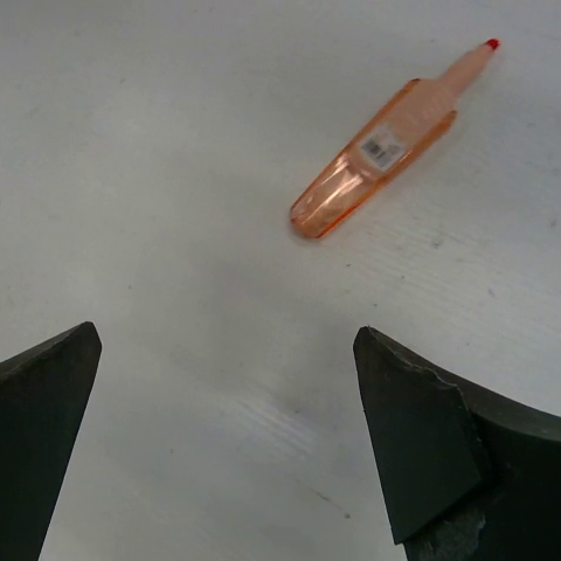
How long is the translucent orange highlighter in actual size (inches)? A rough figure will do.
5
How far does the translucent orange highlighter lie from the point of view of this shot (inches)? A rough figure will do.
8
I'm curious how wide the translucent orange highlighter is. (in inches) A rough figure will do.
1
